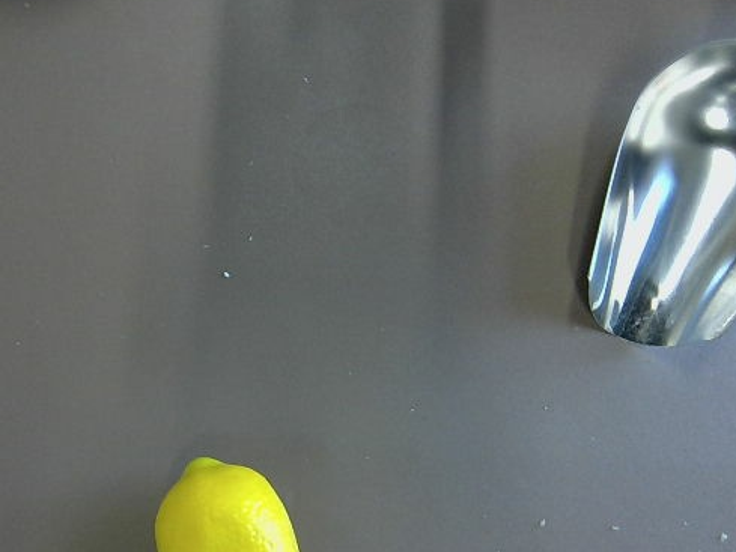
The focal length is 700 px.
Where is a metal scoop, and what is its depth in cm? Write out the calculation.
Position in the image: (667, 269)
Edges: (667, 68), (667, 345)
Size in the image = 345 - 68 = 277 px
Physical size ~ 13.8 cm
Distance = focal length * physical size / size in the image = 700 * 13.8 / 277 = 34.9 cm
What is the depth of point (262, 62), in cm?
39.2
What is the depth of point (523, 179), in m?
0.374
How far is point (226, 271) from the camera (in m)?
0.374
